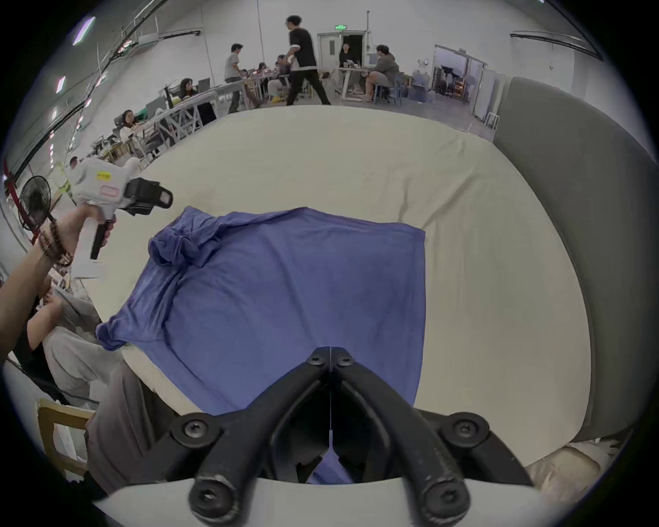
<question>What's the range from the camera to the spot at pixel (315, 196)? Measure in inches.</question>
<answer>Approximately 16.0 in.</answer>
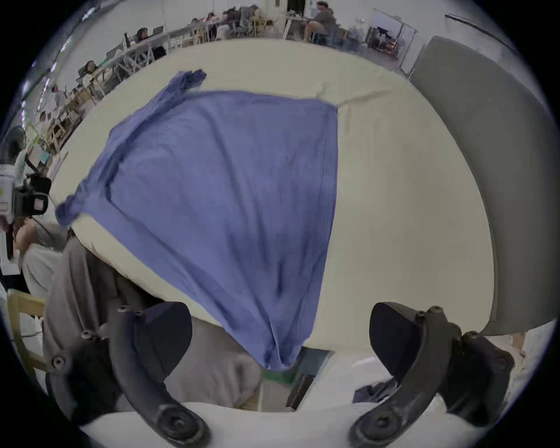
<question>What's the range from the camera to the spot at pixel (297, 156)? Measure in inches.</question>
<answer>Approximately 9.3 in.</answer>
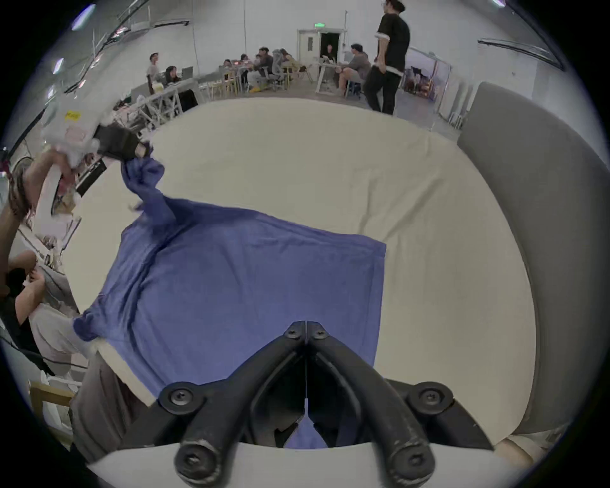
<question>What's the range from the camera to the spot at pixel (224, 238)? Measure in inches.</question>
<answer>Approximately 12.2 in.</answer>
